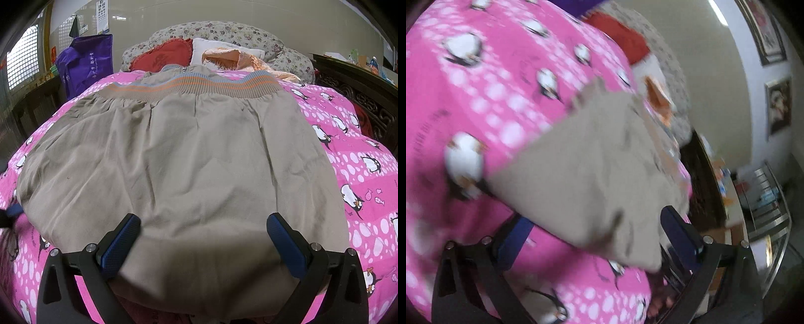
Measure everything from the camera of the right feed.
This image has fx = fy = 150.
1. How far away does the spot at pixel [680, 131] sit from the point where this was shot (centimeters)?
105.3
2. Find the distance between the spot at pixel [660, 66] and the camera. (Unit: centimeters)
78.6
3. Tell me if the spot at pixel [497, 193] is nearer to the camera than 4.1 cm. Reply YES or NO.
NO
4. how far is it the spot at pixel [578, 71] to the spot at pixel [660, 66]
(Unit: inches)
33.2
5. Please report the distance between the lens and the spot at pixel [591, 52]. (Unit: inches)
10.0
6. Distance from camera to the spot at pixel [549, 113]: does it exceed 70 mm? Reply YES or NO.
YES
